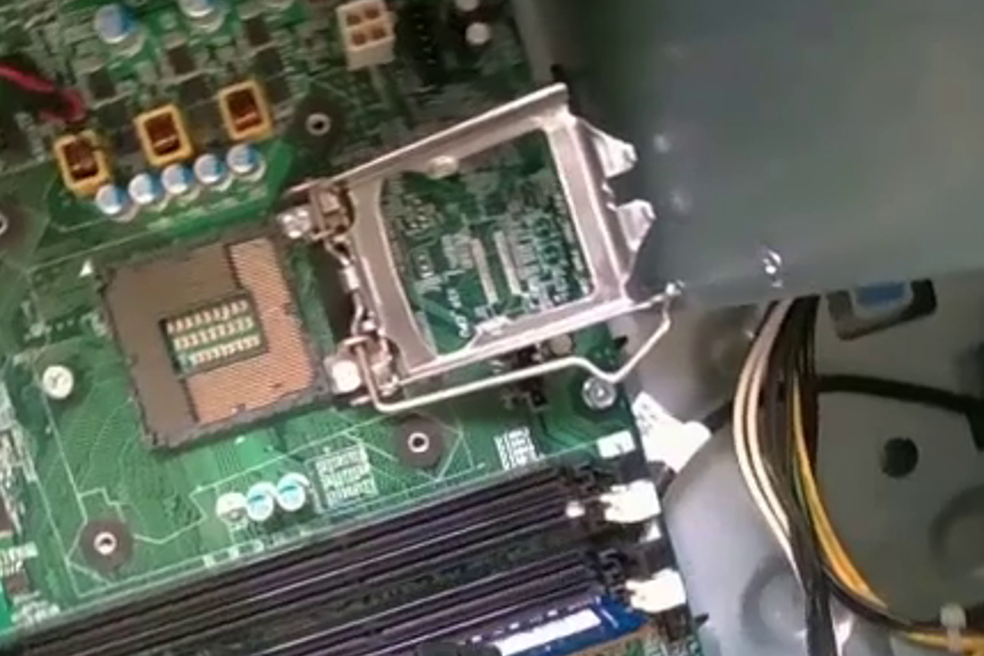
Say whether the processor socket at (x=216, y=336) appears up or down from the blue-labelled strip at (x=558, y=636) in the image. up
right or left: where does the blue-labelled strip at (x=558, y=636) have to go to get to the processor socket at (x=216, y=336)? left
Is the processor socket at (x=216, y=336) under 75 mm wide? yes
